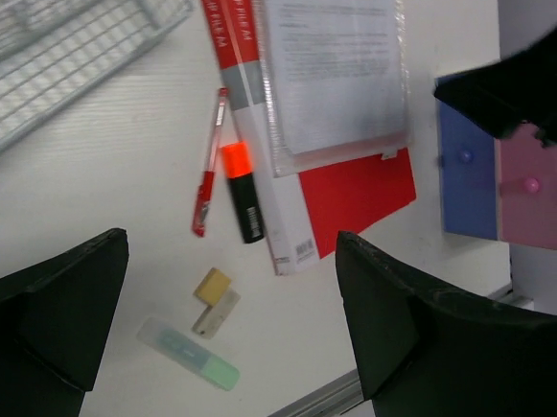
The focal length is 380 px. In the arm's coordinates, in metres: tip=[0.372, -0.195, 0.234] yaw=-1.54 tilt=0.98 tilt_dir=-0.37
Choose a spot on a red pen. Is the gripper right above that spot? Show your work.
Red pen: pixel (204, 195)
Going straight down, the gripper lands at: (118, 211)
Error right in the picture ≈ 0.080 m
Error up in the picture ≈ 0.015 m
Picture right, in the arm's axes = (cos(yaw), sin(yaw)) = (cos(-1.54), sin(-1.54)) = (0.031, -1.000)
Picture up, in the arm's axes = (-sin(yaw), cos(yaw)) = (1.000, 0.031)
Move = error right * picture right + error up * picture up = 0.080 * (0.031, -1.000) + 0.015 * (1.000, 0.031) = (0.017, -0.080) m
Target = tip + move = (0.372, -0.195) + (0.017, -0.080) = (0.389, -0.275) m
Distance to move = sqrt(0.017^2 + (-0.080)^2) = 0.082 m
Lined up (within 0.02 m)? 0.082 >= 0.02, so no
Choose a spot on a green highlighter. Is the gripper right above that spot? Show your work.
Green highlighter: pixel (161, 336)
Going straight down, the gripper lands at: (118, 211)
Error right in the picture ≈ 0.038 m
Error up in the picture ≈ -0.120 m
Picture right, in the arm's axes = (cos(yaw), sin(yaw)) = (cos(-1.54), sin(-1.54)) = (0.031, -1.000)
Picture up, in the arm's axes = (-sin(yaw), cos(yaw)) = (1.000, 0.031)
Move = error right * picture right + error up * picture up = 0.038 * (0.031, -1.000) + (-0.120) * (1.000, 0.031) = (-0.119, -0.042) m
Target = tip + move = (0.372, -0.195) + (-0.119, -0.042) = (0.253, -0.237) m
Distance to move = sqrt((-0.119)^2 + (-0.042)^2) = 0.126 m
Lined up (within 0.02 m)? 0.126 >= 0.02, so no
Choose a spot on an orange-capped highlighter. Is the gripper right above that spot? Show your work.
Orange-capped highlighter: pixel (238, 166)
Going straight down, the gripper lands at: (118, 211)
Error right in the picture ≈ 0.112 m
Error up in the picture ≈ 0.044 m
Picture right, in the arm's axes = (cos(yaw), sin(yaw)) = (cos(-1.54), sin(-1.54)) = (0.031, -1.000)
Picture up, in the arm's axes = (-sin(yaw), cos(yaw)) = (1.000, 0.031)
Move = error right * picture right + error up * picture up = 0.112 * (0.031, -1.000) + 0.044 * (1.000, 0.031) = (0.047, -0.111) m
Target = tip + move = (0.372, -0.195) + (0.047, -0.111) = (0.419, -0.306) m
Distance to move = sqrt(0.047^2 + (-0.111)^2) = 0.121 m
Lined up (within 0.02 m)? 0.121 >= 0.02, so no
